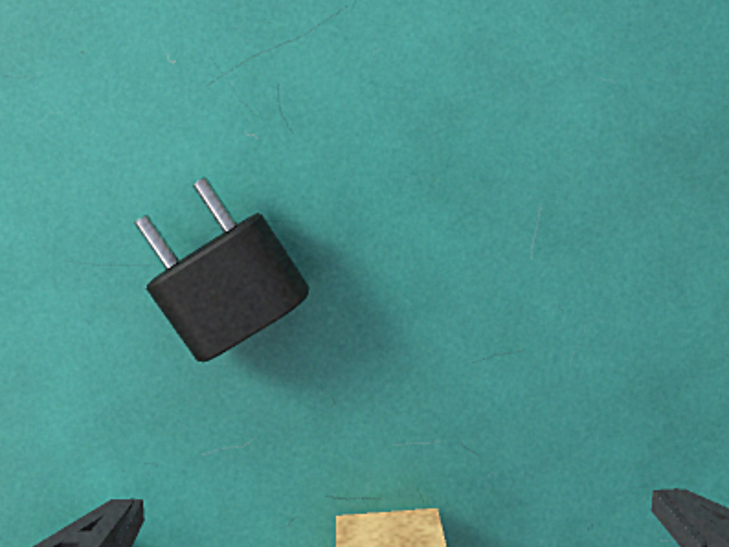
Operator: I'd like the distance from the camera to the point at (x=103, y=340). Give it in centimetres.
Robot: 21.2 centimetres.
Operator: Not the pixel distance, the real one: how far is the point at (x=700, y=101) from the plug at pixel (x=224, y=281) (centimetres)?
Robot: 13.7 centimetres.
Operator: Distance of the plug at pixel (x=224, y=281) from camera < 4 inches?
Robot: No.
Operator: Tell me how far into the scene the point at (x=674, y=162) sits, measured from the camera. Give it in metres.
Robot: 0.205 metres.
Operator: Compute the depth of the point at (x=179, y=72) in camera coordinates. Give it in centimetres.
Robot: 19.6 centimetres.
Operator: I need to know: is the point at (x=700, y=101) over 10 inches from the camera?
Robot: No.
